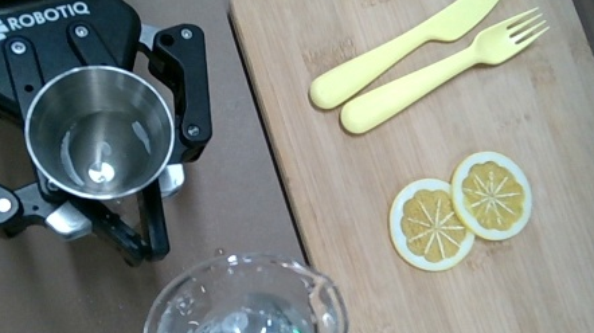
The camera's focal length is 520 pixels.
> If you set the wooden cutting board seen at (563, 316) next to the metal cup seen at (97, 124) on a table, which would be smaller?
The metal cup
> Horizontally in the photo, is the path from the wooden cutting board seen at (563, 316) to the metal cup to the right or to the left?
Left
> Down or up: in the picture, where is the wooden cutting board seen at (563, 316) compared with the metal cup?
Down
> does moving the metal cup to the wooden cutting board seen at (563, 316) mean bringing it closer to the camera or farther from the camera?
Farther
